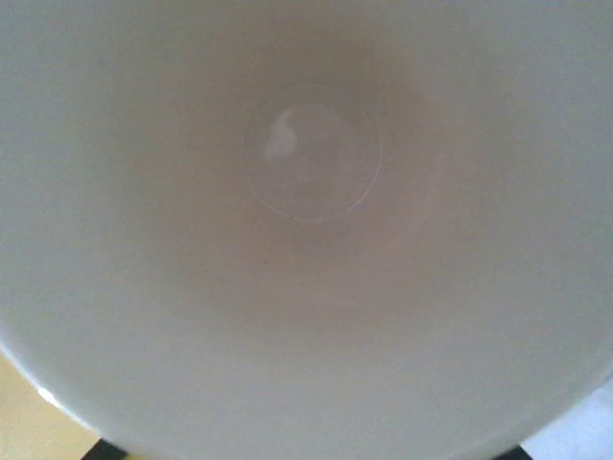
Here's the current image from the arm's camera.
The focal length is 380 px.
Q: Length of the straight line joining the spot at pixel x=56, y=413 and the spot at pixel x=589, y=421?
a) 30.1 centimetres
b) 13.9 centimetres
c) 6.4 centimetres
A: a)
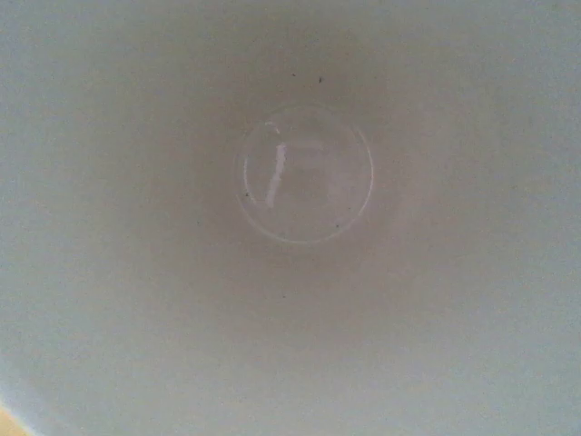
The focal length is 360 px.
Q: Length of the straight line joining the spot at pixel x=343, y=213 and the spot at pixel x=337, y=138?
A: 2.3 centimetres.
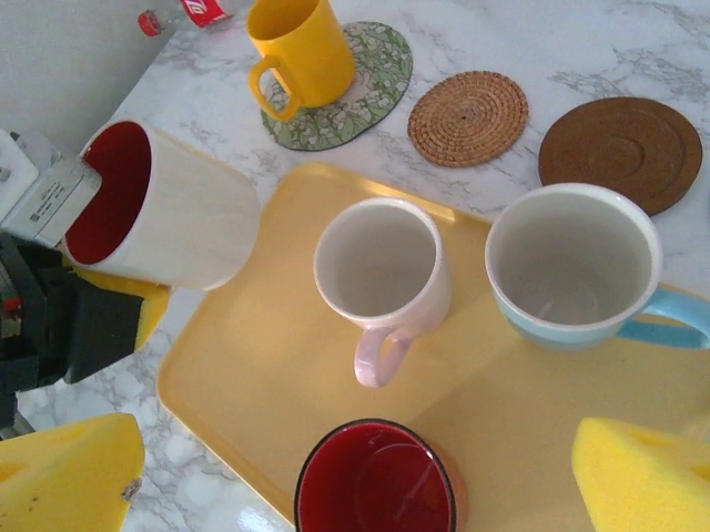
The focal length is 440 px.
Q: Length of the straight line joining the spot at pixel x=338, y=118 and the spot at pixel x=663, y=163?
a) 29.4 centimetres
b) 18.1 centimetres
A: a)
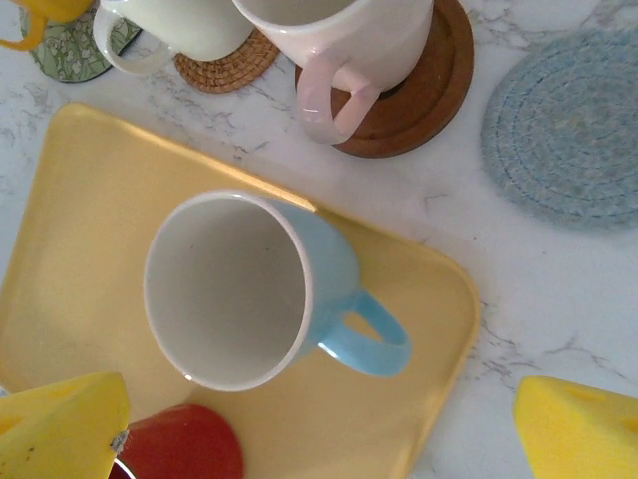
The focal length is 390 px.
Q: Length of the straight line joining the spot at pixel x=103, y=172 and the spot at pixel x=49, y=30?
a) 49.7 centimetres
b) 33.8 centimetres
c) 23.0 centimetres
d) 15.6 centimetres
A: d)
